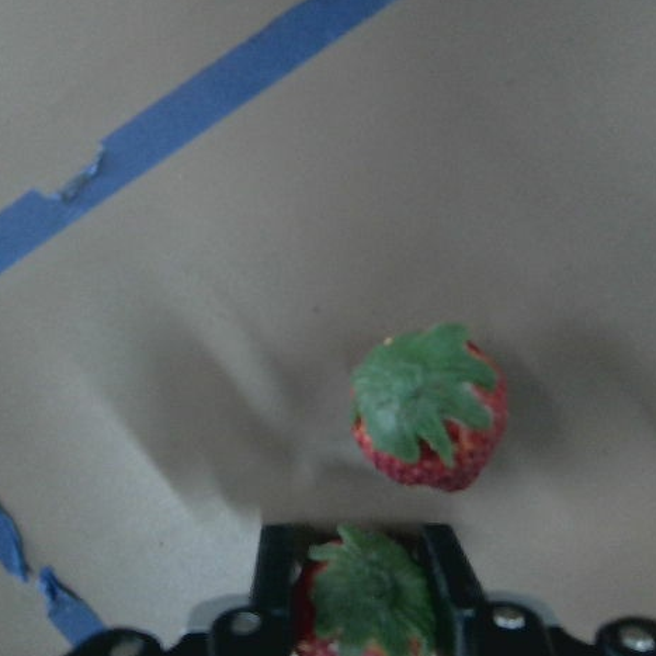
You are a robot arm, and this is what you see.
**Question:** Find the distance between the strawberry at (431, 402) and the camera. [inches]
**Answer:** Close to 4.7in.

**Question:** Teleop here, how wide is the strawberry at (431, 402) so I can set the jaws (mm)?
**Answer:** I'd estimate 29mm.

